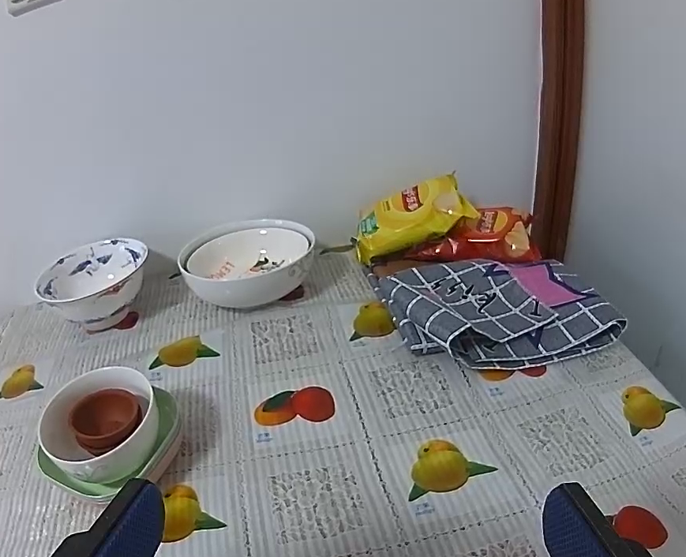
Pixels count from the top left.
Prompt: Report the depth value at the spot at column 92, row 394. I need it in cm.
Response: About 42.3 centimetres.

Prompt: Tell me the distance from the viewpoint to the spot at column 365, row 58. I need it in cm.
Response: About 69.4 centimetres.

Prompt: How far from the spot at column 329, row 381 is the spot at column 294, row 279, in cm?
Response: About 16.9 centimetres.

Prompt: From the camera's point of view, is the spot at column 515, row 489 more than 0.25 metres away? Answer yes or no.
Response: Yes.

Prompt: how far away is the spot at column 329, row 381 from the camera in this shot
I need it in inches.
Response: About 20.5 inches.

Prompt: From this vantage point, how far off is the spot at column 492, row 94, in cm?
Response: About 75.8 centimetres.

